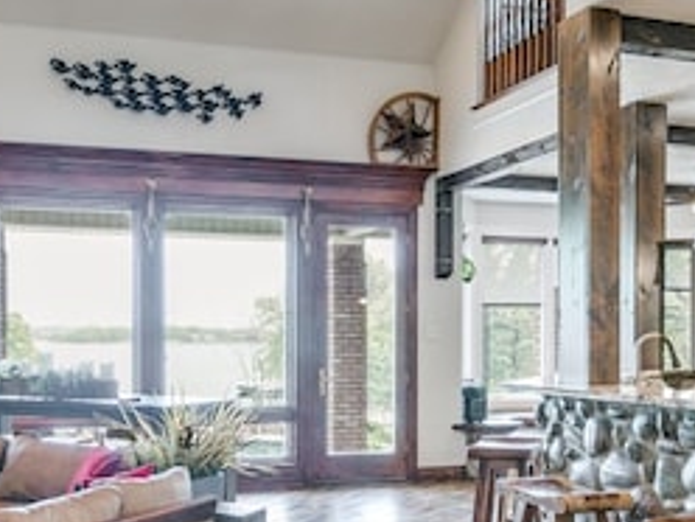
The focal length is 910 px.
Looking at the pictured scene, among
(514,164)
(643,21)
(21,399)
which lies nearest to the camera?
(643,21)

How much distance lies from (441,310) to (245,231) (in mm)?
1807

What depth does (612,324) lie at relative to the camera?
4.01m

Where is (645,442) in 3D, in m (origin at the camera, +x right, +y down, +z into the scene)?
(1.12, 0.69, 3.41)

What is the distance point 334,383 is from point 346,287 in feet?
2.66

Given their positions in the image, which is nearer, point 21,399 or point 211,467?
point 211,467

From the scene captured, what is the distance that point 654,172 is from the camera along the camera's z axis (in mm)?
5489

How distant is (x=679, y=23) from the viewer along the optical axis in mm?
4223

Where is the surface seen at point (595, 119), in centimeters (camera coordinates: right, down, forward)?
(105, -59, 399)

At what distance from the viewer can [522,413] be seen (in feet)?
29.7

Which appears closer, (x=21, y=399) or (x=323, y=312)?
(x=21, y=399)

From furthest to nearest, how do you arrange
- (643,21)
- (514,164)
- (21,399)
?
(514,164)
(21,399)
(643,21)

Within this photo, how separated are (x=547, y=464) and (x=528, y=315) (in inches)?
217

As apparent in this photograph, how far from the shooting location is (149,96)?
23.8 ft

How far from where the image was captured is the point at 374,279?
7779 millimetres

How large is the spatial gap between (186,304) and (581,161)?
13.5ft

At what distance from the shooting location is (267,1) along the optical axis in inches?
284

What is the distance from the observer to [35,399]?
17.9 ft

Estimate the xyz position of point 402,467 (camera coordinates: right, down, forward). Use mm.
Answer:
(462, 1766, 7649)

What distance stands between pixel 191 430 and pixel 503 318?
18.2 ft

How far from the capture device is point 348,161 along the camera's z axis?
770 cm

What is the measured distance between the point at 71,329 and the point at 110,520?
170 inches

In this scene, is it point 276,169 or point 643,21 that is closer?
point 643,21
